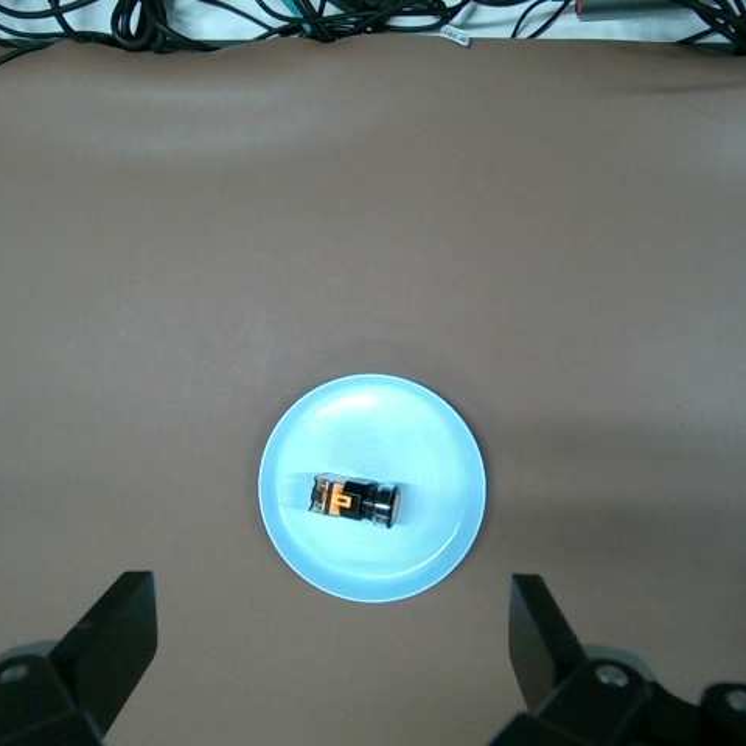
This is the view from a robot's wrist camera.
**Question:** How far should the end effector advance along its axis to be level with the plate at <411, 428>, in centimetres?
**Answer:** about 33.8 cm

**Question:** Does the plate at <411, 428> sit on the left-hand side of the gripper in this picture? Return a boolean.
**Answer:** false

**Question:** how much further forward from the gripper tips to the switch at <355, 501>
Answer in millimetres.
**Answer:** about 303 mm

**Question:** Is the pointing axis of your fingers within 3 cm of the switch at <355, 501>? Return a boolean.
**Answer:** false

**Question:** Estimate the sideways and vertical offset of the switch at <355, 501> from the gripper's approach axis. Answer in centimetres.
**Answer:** left by 0.2 cm, down by 6.0 cm

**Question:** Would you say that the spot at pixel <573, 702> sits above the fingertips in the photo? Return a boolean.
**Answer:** false

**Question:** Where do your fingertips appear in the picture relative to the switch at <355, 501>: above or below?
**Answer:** below

